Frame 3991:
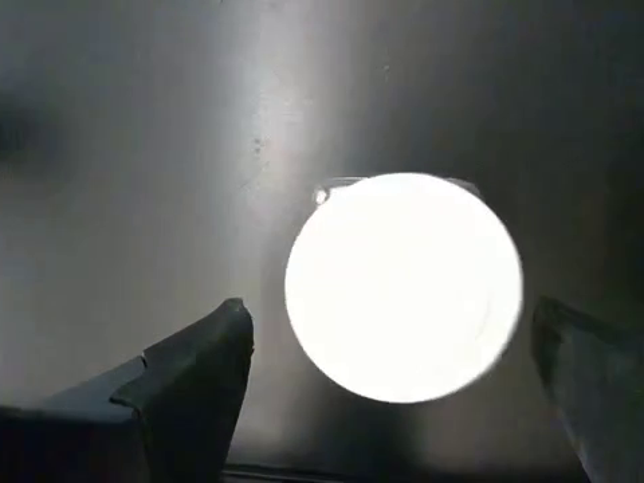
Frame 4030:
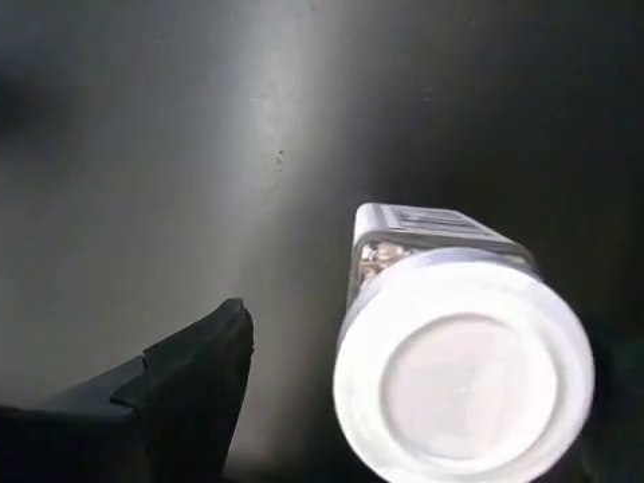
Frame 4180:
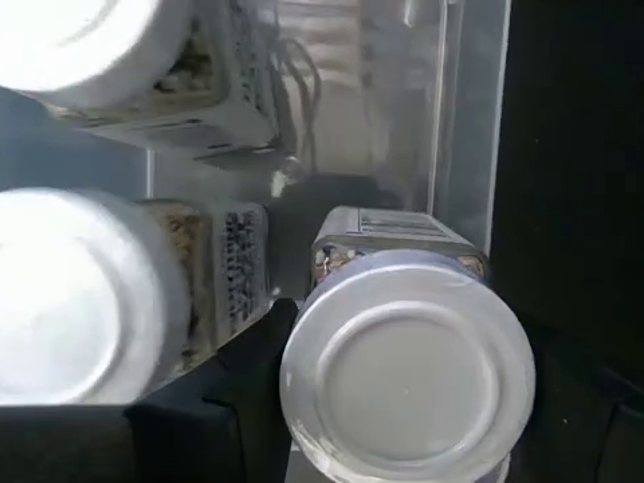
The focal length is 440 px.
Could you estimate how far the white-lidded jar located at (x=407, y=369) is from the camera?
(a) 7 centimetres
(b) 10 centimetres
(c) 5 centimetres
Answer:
(a) 7 centimetres
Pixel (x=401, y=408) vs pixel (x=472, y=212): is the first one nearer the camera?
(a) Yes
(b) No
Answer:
(a) Yes
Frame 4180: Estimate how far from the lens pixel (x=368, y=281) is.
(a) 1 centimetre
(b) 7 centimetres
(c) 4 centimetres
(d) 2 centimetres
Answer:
(b) 7 centimetres
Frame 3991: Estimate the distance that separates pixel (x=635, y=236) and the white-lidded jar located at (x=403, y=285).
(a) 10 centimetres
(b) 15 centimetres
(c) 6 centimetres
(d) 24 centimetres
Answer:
(b) 15 centimetres
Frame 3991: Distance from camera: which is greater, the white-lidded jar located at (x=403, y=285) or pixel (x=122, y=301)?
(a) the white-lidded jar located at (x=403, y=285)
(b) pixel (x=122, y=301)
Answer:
(b) pixel (x=122, y=301)
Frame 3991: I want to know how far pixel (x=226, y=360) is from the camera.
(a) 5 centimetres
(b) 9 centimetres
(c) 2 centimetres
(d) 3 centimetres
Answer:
(b) 9 centimetres
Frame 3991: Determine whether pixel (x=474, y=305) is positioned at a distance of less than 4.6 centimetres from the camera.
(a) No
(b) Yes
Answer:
(a) No
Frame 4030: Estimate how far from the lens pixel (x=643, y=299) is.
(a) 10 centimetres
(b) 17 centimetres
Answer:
(b) 17 centimetres
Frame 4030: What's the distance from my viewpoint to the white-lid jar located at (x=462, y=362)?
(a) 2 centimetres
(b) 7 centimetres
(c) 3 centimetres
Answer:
(b) 7 centimetres
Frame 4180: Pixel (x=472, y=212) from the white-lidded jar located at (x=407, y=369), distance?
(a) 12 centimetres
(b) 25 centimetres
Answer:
(a) 12 centimetres
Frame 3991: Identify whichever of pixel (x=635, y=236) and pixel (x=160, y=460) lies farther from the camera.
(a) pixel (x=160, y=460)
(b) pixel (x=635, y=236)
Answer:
(b) pixel (x=635, y=236)
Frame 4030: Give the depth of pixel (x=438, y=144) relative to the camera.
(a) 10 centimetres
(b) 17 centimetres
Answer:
(b) 17 centimetres
